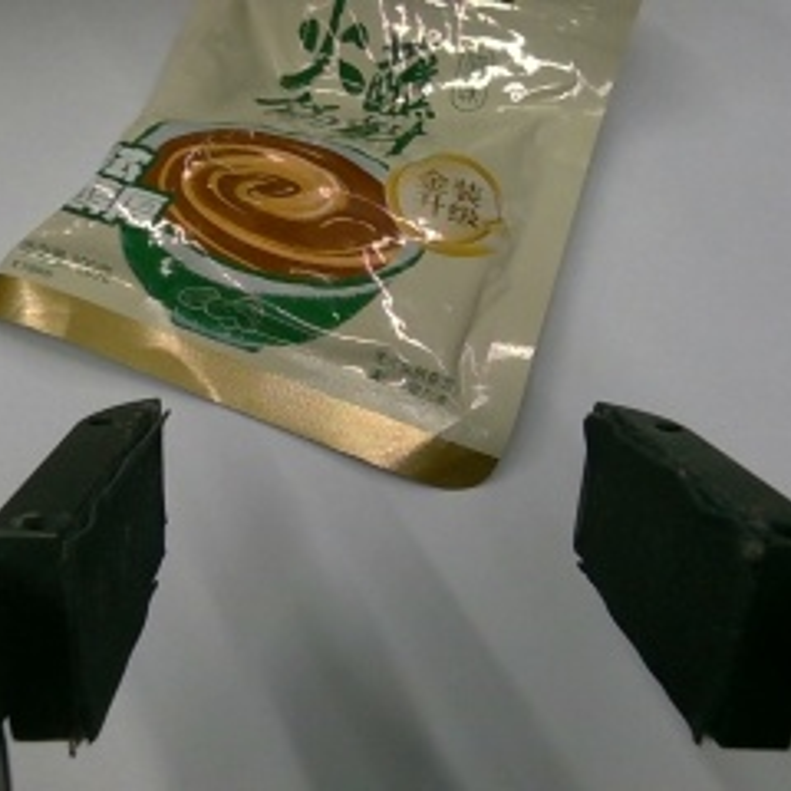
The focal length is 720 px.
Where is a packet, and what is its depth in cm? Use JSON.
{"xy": [301, 252], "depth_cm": 16.9}
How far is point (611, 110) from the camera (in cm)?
20.0
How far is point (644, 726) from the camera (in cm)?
12.2
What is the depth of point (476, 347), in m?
0.160
